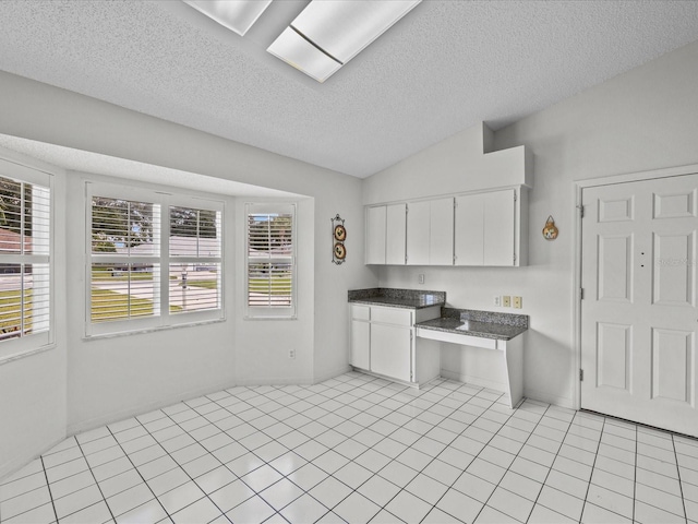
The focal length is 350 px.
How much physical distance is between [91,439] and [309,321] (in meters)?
2.11

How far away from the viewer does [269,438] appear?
8.96ft

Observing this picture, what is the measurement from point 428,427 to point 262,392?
5.82 feet

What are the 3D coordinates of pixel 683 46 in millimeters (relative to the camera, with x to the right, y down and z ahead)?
(2638, -1700, 2727)

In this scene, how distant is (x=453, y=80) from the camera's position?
2713 mm

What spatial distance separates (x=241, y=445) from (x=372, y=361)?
1846mm

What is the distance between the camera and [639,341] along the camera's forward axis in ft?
9.66

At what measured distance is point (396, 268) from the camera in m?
4.58

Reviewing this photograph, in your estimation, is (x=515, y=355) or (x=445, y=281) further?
(x=445, y=281)

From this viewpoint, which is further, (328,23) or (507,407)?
(507,407)

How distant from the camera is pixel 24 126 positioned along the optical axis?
206 cm

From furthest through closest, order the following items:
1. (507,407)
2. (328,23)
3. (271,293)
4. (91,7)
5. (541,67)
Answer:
(271,293)
(507,407)
(541,67)
(328,23)
(91,7)

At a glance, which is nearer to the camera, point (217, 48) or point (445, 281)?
point (217, 48)

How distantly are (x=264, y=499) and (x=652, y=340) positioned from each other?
128 inches

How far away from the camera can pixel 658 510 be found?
1942 mm

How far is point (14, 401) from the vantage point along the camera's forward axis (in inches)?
91.4

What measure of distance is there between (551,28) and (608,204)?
1.62 meters

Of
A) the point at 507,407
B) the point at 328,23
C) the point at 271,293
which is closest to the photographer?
the point at 328,23

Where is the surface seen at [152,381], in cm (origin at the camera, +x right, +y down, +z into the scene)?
(-184, 111, 322)

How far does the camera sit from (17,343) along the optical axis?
7.75ft

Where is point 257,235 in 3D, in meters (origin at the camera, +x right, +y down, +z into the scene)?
(-1.02, -0.30, 3.88)

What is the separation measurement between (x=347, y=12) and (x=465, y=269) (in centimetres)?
282

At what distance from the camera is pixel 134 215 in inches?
124
